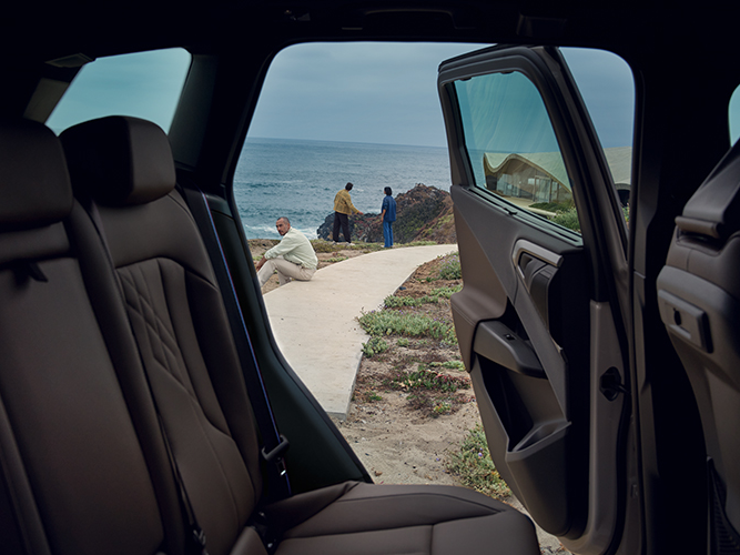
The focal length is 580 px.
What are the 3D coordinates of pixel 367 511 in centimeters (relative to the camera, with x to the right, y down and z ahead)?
(-1, 69, 172)

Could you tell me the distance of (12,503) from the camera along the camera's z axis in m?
0.94

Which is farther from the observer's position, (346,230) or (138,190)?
(346,230)

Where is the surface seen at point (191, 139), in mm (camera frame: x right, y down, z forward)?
(-593, -458, 1915)

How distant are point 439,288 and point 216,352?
651 centimetres

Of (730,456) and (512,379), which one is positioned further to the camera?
(512,379)

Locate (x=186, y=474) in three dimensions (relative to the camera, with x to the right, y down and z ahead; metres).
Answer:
(-0.44, 0.48, 1.39)

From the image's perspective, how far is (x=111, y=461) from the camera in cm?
117

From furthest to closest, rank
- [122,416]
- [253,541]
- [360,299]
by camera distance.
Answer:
[360,299], [253,541], [122,416]

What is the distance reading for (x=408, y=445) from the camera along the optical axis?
358 centimetres

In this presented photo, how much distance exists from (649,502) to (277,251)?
6.77m

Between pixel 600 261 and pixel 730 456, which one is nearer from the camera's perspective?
pixel 730 456

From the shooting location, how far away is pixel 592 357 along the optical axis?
158 cm

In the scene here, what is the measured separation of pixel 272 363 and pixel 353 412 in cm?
234

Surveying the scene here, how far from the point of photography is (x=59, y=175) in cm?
114

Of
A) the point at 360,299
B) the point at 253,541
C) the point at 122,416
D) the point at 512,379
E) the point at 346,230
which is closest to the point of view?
the point at 122,416

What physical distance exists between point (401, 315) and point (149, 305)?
200 inches

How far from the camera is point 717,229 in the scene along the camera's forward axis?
1.05m

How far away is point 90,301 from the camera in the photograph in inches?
49.7

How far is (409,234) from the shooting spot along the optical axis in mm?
24404

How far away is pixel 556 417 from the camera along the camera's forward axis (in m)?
1.77

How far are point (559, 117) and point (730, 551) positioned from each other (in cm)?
109

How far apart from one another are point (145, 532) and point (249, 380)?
553 mm
